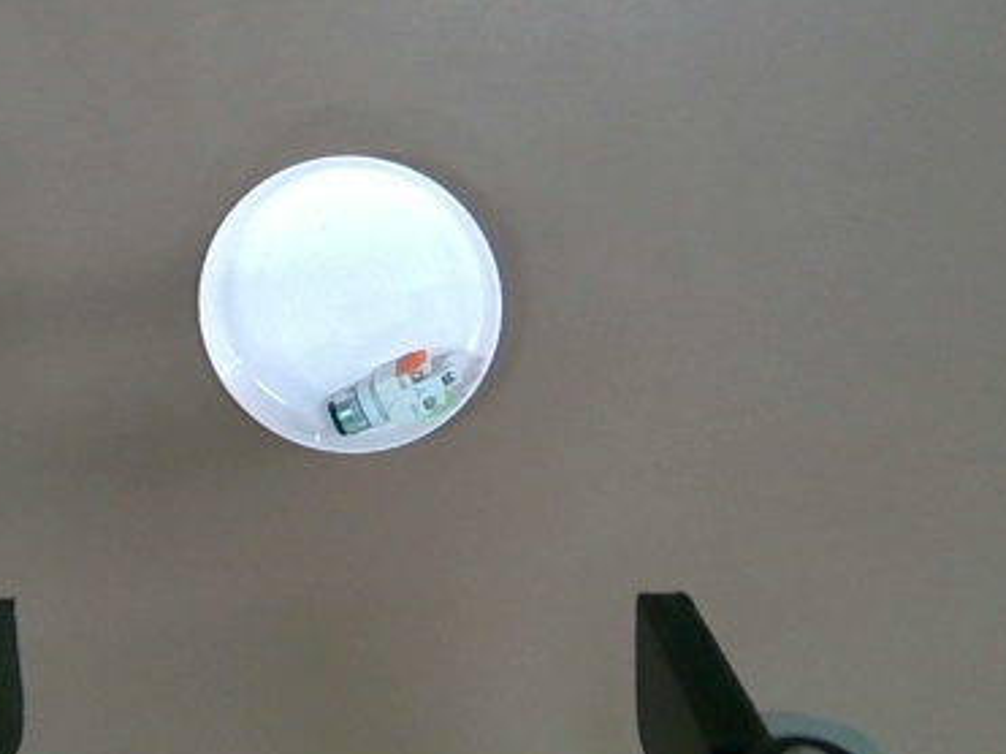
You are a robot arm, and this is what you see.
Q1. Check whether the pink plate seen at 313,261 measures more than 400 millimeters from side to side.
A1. nope

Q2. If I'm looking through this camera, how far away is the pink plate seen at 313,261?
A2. about 0.651 meters

